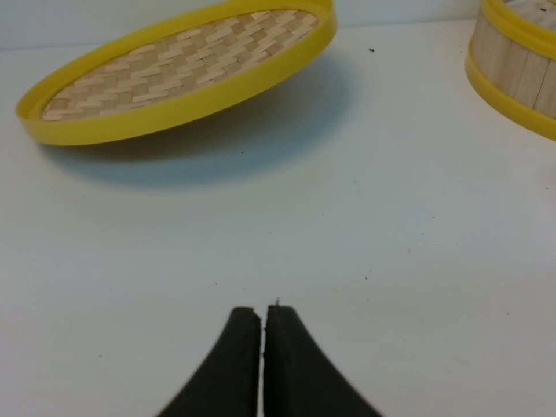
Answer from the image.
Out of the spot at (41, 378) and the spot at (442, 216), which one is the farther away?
The spot at (442, 216)
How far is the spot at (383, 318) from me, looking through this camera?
285 millimeters
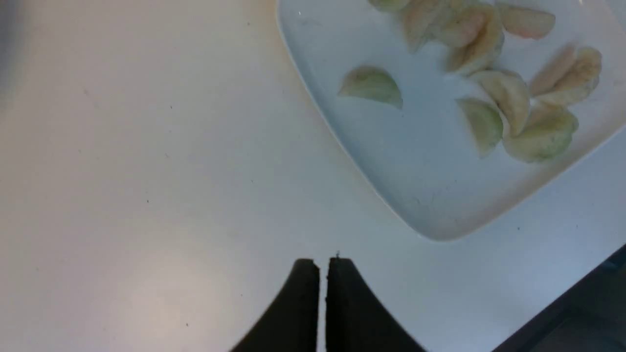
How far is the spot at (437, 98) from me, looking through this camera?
342 millimeters
